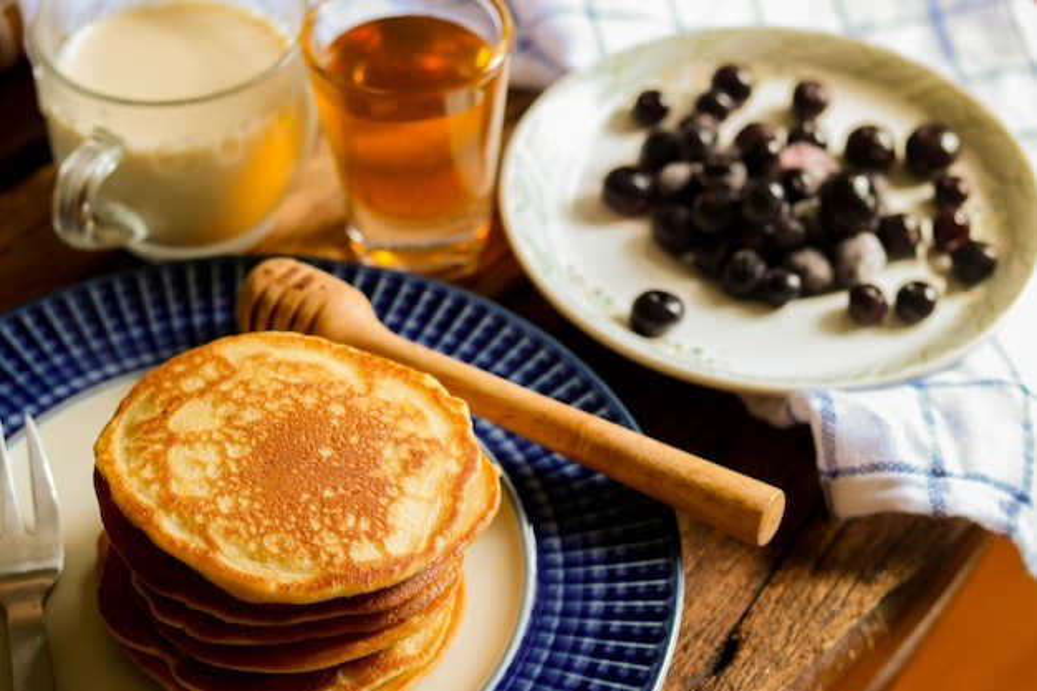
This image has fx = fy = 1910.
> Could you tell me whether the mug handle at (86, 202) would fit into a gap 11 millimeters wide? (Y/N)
N
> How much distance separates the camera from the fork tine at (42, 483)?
484 millimeters
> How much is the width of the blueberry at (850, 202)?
18 millimeters
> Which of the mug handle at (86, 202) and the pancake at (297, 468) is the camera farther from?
the mug handle
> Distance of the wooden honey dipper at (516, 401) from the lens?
502 millimeters
